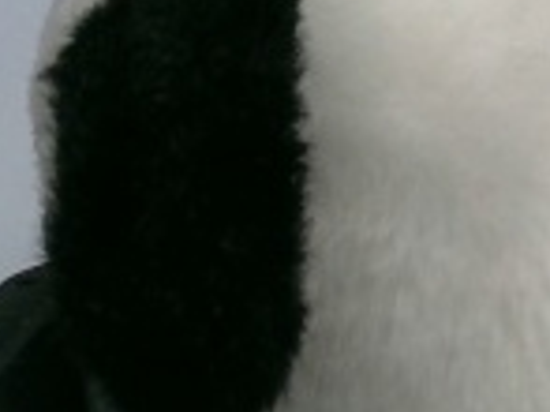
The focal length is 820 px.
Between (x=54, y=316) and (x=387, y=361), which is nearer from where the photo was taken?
(x=387, y=361)

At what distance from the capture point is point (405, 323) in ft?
0.244

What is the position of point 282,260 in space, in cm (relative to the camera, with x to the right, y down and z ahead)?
(0.1, 0.5, 7.0)

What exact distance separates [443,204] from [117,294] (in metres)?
0.031

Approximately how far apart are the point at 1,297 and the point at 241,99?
4.0cm

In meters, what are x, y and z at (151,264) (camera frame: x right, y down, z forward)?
(-0.012, 0.006, 0.085)

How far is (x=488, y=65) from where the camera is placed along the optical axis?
0.252ft

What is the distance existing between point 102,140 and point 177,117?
0.013 metres

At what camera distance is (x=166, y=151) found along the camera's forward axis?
84 millimetres

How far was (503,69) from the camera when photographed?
0.077 metres

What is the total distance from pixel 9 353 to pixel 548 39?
0.060 m

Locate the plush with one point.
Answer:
(488,264)

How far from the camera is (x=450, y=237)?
7.8 cm

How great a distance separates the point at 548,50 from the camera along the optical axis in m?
0.077

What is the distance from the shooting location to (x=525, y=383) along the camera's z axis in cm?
7.7

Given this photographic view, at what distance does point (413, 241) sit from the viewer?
78 mm
